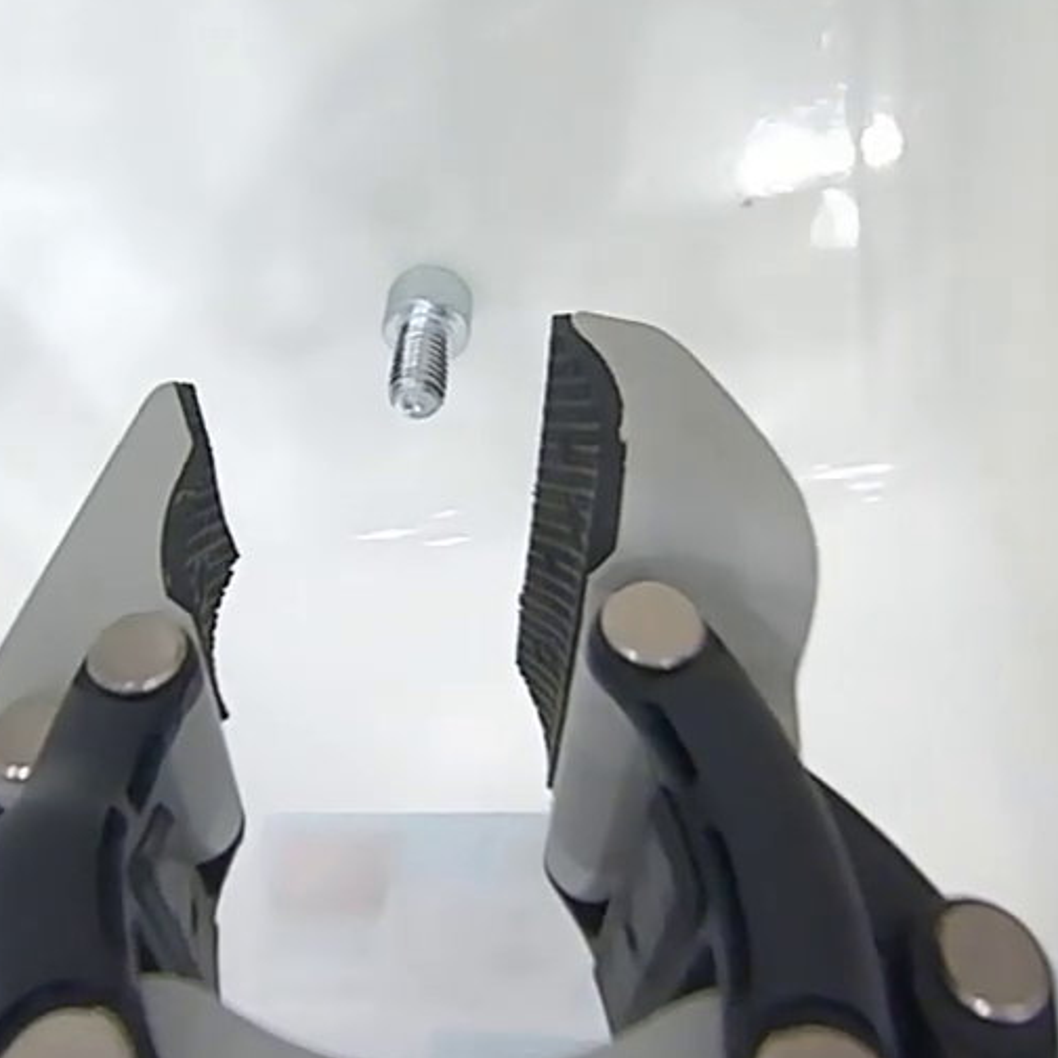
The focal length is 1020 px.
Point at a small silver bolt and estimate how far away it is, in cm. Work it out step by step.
Location: (429, 303)
Endpoints: (416, 419), (432, 267)
Size in the image = √((432 - 416)² + (419 - 267)²) = 153 px
True size ≈ 2.3 cm
Distance from the camera = focal length × true size / size in the image = 1020 × 2.3 / 153 = 15.3 cm
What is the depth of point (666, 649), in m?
0.083
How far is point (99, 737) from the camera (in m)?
0.080
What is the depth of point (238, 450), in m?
0.181
